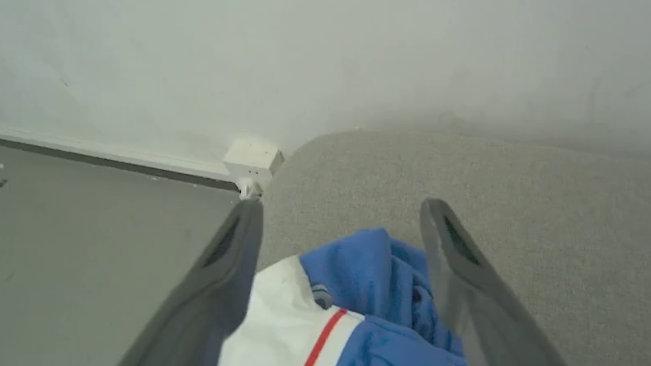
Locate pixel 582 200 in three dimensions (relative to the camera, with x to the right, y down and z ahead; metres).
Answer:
(0.211, 0.016, 0.321)

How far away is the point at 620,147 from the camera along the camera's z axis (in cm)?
44.4

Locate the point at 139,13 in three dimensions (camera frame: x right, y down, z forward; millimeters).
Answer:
(-259, -235, 565)

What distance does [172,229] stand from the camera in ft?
2.746

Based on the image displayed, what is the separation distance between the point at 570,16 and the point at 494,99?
0.428 ft

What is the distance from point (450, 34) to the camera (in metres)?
0.411

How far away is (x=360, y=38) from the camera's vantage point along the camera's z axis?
0.462 m

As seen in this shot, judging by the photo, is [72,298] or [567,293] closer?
[567,293]

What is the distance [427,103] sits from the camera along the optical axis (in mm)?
507

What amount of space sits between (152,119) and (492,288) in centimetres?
83.2

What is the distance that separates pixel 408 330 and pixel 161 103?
0.672 meters

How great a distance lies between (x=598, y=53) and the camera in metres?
0.364

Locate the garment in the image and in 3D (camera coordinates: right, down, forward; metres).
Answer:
[375, 360], at (0.024, 0.087, 0.203)

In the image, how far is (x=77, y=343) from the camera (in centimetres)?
71.8

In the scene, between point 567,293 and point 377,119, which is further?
point 377,119

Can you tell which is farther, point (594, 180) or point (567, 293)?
point (594, 180)

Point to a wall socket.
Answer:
(252, 162)

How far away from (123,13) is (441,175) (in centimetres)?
50.6

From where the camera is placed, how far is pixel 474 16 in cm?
38.3
